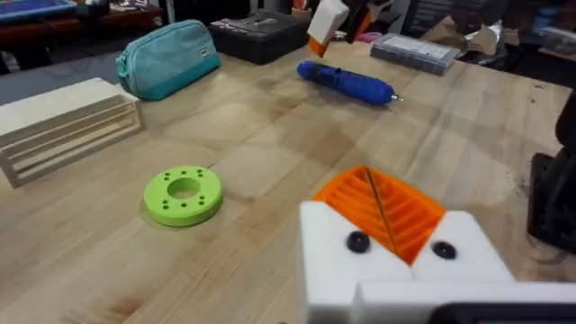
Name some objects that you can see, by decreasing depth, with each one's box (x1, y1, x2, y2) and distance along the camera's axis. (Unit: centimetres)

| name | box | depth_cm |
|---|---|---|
| brown cardboard piece | [501, 28, 520, 46] | 136.0 |
| black plastic case | [209, 10, 309, 65] | 73.0 |
| blue electric screwdriver | [297, 61, 402, 105] | 60.7 |
| teal pencil case | [115, 20, 220, 101] | 58.0 |
| wooden box | [0, 78, 145, 188] | 41.8 |
| green plastic ring | [144, 166, 223, 227] | 39.6 |

